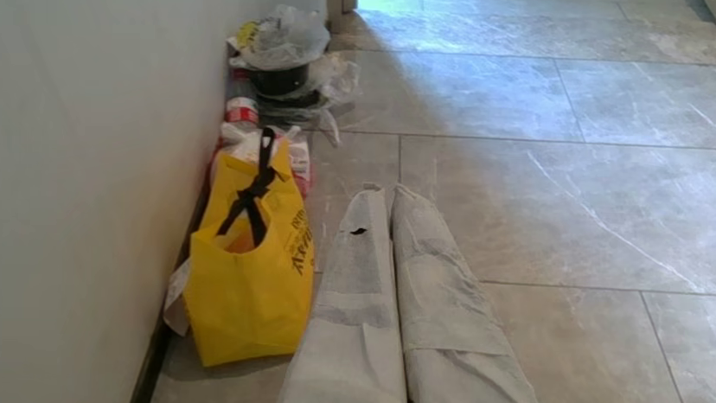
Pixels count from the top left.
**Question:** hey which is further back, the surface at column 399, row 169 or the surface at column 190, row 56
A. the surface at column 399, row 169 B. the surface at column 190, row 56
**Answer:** A

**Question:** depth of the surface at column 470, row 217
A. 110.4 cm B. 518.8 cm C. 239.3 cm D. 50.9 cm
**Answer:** A

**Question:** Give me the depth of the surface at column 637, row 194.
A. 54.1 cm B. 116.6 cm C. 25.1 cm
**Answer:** B

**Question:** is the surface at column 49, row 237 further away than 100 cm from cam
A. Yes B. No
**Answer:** B

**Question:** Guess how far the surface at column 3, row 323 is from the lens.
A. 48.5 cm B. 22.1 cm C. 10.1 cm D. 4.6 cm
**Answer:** A

